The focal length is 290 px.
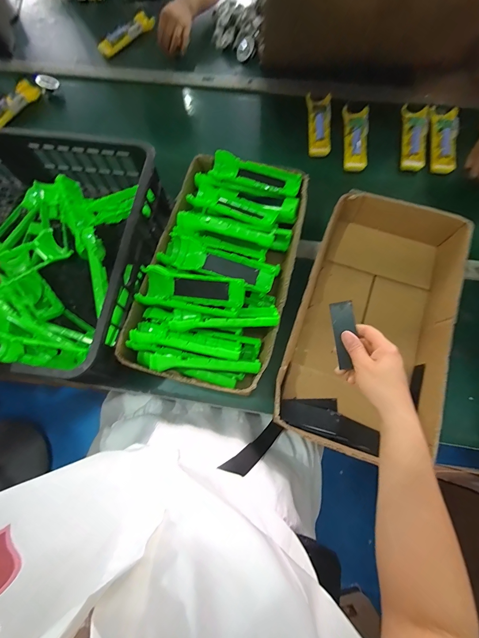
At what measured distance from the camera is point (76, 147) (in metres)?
0.530

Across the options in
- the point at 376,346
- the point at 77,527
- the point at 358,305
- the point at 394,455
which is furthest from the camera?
the point at 358,305

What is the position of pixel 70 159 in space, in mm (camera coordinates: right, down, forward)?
(-317, -301, 551)

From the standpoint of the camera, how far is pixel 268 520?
32.3 centimetres

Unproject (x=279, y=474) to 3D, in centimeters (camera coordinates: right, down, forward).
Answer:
(5.5, 21.6, 40.7)

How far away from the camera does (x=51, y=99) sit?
761 millimetres

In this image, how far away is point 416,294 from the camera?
1.781 feet

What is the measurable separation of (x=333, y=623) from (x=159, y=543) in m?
0.134

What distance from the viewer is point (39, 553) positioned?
0.202 metres

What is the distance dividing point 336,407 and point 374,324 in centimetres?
16.8

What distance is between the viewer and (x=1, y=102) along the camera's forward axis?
70.9 centimetres

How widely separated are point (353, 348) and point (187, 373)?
24.9cm

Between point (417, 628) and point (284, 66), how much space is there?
0.993m

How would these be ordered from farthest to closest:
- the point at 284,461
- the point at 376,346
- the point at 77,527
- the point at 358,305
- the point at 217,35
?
the point at 217,35 → the point at 358,305 → the point at 284,461 → the point at 376,346 → the point at 77,527

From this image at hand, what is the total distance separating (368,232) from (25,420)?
1.510m

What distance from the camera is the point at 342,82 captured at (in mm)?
726

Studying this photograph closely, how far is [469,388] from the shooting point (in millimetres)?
497

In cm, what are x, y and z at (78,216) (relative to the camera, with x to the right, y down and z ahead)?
(-29.7, -19.0, 54.2)

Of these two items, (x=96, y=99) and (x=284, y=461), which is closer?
(x=284, y=461)

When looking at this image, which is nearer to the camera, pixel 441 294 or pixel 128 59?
pixel 441 294

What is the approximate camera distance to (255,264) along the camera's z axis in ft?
1.592

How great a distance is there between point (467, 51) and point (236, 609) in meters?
1.150

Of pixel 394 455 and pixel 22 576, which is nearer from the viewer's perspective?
pixel 22 576
